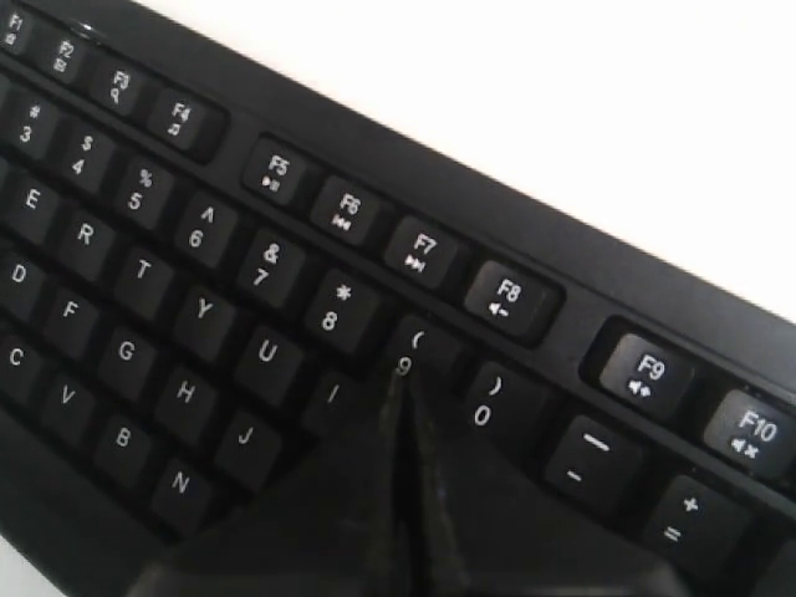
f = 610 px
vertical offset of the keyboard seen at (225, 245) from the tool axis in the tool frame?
30mm up.
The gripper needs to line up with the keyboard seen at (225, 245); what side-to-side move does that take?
41mm left.
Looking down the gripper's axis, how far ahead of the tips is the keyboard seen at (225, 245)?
~34mm.
